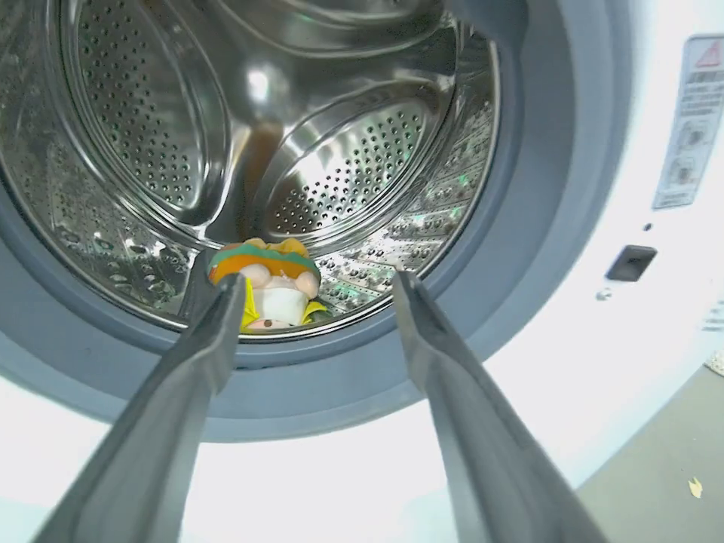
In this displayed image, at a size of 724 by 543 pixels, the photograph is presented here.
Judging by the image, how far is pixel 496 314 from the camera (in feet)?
0.73

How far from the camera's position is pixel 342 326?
1.013 ft

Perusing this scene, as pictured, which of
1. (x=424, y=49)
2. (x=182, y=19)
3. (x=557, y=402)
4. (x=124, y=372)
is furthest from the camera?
(x=424, y=49)

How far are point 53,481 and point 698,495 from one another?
97.0 centimetres

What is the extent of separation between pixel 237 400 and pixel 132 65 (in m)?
0.42

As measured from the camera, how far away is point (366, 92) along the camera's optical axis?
19.92 inches

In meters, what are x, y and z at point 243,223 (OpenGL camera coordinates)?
(-0.191, 0.075, -0.566)

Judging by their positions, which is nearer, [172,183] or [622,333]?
[622,333]

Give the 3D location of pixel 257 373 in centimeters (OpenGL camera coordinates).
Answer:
(-8.2, -7.9, -27.6)

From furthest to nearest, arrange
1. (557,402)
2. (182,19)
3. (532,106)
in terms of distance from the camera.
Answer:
(182,19), (557,402), (532,106)

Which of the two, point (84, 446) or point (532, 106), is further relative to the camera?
point (84, 446)

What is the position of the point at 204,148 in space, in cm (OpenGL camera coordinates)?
(-22.5, 17.4, -49.5)

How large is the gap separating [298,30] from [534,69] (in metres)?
0.38

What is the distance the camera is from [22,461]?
22.2cm

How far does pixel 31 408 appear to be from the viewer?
0.680 ft

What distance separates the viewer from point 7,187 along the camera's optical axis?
204 millimetres

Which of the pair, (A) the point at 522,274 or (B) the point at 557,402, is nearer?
(A) the point at 522,274

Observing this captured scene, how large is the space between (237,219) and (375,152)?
0.24 meters

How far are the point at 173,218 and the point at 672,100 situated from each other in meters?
0.55

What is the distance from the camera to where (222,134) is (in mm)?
494

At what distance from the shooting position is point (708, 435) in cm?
81.5

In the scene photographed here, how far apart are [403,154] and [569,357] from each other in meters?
0.39

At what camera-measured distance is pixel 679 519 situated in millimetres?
638
